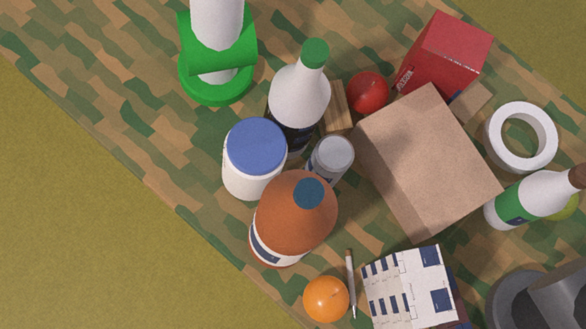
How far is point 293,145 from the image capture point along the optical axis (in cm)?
88.1

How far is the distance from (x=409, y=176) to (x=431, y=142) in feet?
0.21

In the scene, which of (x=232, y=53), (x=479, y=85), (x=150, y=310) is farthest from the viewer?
(x=150, y=310)

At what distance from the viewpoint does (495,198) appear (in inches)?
36.77

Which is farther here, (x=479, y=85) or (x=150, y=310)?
(x=150, y=310)

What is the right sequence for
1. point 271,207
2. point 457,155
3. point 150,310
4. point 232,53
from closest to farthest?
point 271,207, point 232,53, point 457,155, point 150,310

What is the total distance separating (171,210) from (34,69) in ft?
3.00

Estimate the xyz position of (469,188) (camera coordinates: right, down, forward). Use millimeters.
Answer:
(248, 35, 884)

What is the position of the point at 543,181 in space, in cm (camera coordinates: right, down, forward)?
(32.6, 2.3, 81.4)

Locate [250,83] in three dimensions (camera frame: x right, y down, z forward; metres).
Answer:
(-0.065, -0.123, 0.948)

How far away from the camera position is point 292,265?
0.91 meters

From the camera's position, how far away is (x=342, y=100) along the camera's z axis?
94.0cm

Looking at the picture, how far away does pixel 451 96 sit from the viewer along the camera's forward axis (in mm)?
944

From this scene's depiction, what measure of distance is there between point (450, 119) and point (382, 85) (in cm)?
11.4

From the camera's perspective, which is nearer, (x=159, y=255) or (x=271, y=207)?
(x=271, y=207)

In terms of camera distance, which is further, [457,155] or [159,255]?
[159,255]

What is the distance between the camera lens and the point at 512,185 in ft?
2.94

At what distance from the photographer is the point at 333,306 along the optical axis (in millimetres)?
844

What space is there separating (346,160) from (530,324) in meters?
0.34

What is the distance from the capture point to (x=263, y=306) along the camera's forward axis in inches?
69.71

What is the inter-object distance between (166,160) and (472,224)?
474mm

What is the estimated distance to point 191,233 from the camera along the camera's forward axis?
5.906 feet

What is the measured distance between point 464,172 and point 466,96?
155 millimetres
